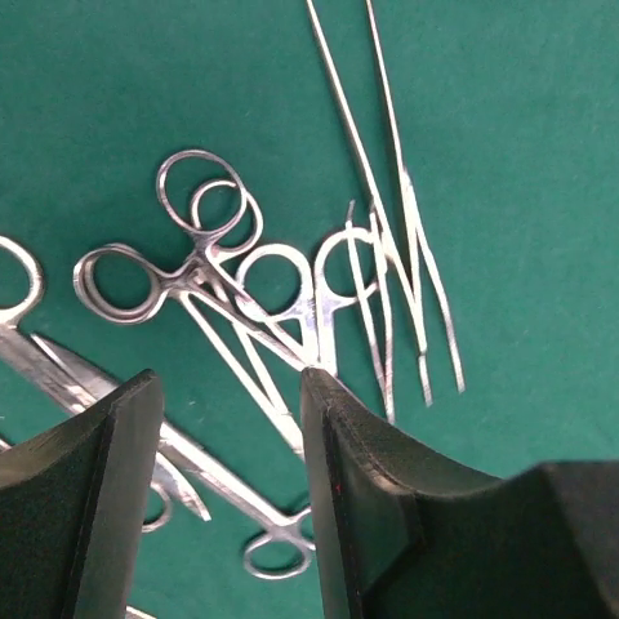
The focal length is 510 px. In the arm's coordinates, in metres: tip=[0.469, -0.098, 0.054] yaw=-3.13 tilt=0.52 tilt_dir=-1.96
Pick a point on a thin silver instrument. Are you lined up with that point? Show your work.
Thin silver instrument: at (283, 529)
Spot straight below the gripper: (214, 337)
Offset right in the image ≈ 0.027 m
Offset up in the image ≈ -0.096 m
Image right, in the arm's axes = (cos(yaw), sin(yaw)) = (cos(-3.13), sin(-3.13)) = (-1.000, -0.012)
Image up, in the arm's axes = (-sin(yaw), cos(yaw)) = (0.012, -1.000)
Move = offset right × image right + offset up × image up = 0.027 × (-1.000, -0.012) + (-0.096) × (0.012, -1.000) = (-0.028, 0.096) m
Goal = tip + move = (0.469, -0.098) + (-0.028, 0.096) = (0.441, -0.002) m
Length of the move = √((-0.028)² + 0.096²) = 0.100 m
Lined up (within 0.02 m)? 0.100 ≥ 0.02, so no
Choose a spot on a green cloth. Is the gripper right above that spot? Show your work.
Green cloth: at (19, 119)
Spot straight below the gripper: (214, 337)
Offset right in the image ≈ -0.051 m
Offset up in the image ≈ 0.072 m
Image right, in the arm's axes = (cos(yaw), sin(yaw)) = (cos(-3.13), sin(-3.13)) = (-1.000, -0.012)
Image up, in the arm's axes = (-sin(yaw), cos(yaw)) = (0.012, -1.000)
Move = offset right × image right + offset up × image up = -0.051 × (-1.000, -0.012) + 0.072 × (0.012, -1.000) = (0.052, -0.071) m
Goal = tip + move = (0.469, -0.098) + (0.052, -0.071) = (0.521, -0.169) m
Length of the move = √(0.052² + (-0.071)²) = 0.088 m
Lined up (within 0.02 m)? 0.088 ≥ 0.02, so no
